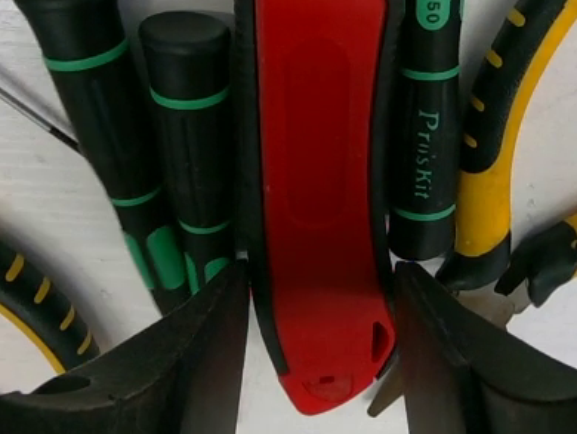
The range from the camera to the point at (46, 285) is 15.4 centimetres.
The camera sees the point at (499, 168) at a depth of 13.1 centimetres.
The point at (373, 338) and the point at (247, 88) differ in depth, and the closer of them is the point at (247, 88).
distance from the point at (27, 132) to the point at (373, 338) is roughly 9.9 centimetres
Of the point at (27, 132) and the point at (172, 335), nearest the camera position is the point at (172, 335).
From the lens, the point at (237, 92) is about 11.7 centimetres away.
